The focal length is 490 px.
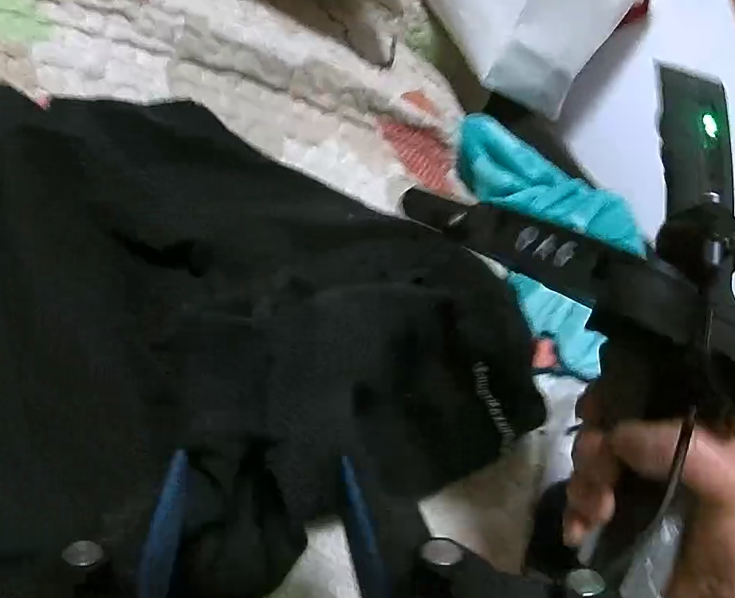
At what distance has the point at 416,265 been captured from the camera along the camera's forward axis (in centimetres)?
27.1

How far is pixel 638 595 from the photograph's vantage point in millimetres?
142

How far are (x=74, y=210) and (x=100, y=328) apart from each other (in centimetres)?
5.0

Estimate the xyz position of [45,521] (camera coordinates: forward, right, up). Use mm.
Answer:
(110, -91, -65)

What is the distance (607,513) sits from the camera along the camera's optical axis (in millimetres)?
159

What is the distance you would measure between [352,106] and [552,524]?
0.349 metres

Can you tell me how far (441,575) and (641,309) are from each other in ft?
0.313

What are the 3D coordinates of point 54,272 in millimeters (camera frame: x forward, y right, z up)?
(144, -106, 11)

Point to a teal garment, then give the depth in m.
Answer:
(544, 190), 0.466 m

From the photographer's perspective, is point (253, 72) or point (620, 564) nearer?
point (620, 564)

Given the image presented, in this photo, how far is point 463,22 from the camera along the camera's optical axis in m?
0.550

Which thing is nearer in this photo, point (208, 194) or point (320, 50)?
point (208, 194)

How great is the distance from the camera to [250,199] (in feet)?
0.758

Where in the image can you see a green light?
[710, 125]

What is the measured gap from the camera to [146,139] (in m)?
0.200

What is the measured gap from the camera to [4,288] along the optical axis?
12.8 centimetres

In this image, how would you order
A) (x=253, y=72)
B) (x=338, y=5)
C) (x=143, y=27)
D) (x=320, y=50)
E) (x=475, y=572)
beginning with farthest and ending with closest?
(x=338, y=5)
(x=320, y=50)
(x=253, y=72)
(x=143, y=27)
(x=475, y=572)

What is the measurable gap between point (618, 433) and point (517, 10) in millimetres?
538

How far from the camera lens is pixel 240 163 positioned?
23.8cm
